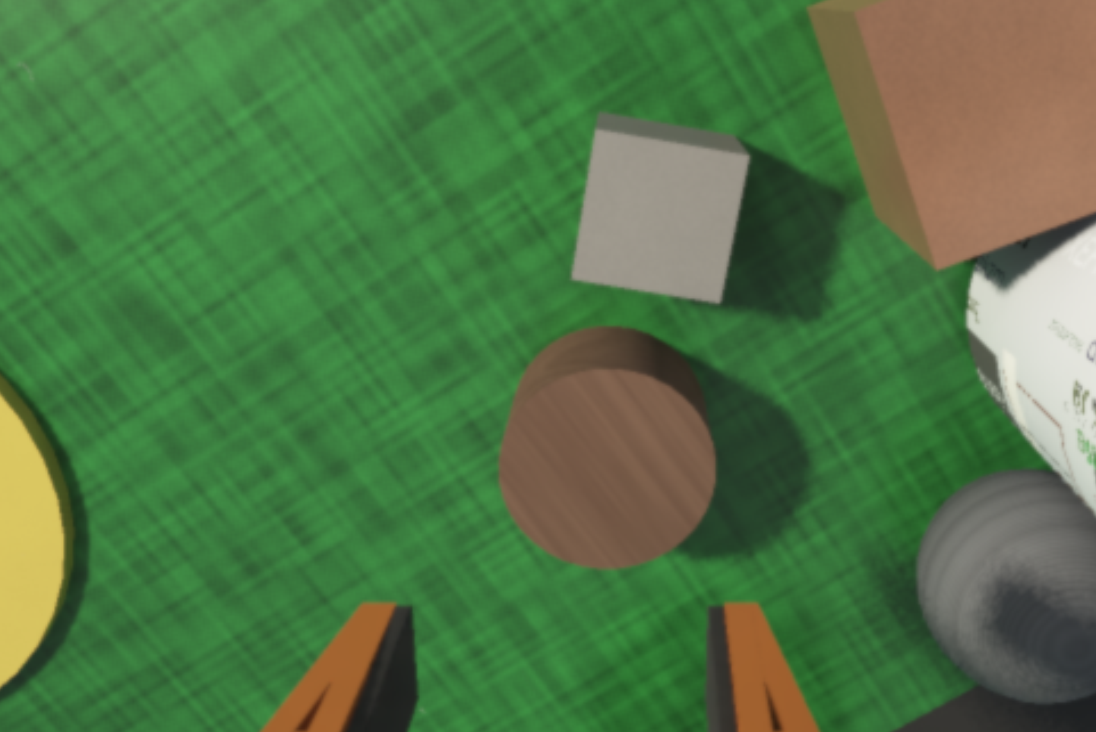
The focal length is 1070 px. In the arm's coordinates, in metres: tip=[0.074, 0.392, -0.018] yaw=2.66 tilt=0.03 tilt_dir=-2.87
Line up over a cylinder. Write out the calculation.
Cylinder: pixel (607, 448)
Going straight down, the gripper lands at: (583, 420)
Gap right in the picture ≈ 0.005 m
Gap up in the picture ≈ -0.005 m
Picture right, in the arm's axes = (cos(yaw), sin(yaw)) = (cos(2.66), sin(2.66)) = (-0.886, 0.463)
Picture up, in the arm's axes = (-sin(yaw), cos(yaw)) = (-0.463, -0.886)
Move = gap right · picture right + gap up · picture up = 0.005 · (-0.886, 0.463) + (-0.005) · (-0.463, -0.886) = (-0.002, 0.007) m
Goal = tip + move = (0.074, 0.392) + (-0.002, 0.007) = (0.072, 0.399) m
Length of the move = √((-0.002)² + 0.007²) = 0.007 m
Lined up before moving (within 0.02 m)? 0.007 < 0.02, so yes
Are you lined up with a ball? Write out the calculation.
Ball: pixel (1031, 589)
Going straight down, the gripper lands at: (583, 420)
Gap right in the picture ≈ 0.078 m
Gap up in the picture ≈ -0.026 m
Picture right, in the arm's axes = (cos(yaw), sin(yaw)) = (cos(2.66), sin(2.66)) = (-0.886, 0.463)
Picture up, in the arm's axes = (-sin(yaw), cos(yaw)) = (-0.463, -0.886)
Move = gap right · picture right + gap up · picture up = 0.078 · (-0.886, 0.463) + (-0.026) · (-0.463, -0.886) = (-0.057, 0.059) m
Goal = tip + move = (0.074, 0.392) + (-0.057, 0.059) = (0.017, 0.451) m
Length of the move = √((-0.057)² + 0.059²) = 0.082 m
Lined up (within 0.02 m)? 0.082 ≥ 0.02, so no
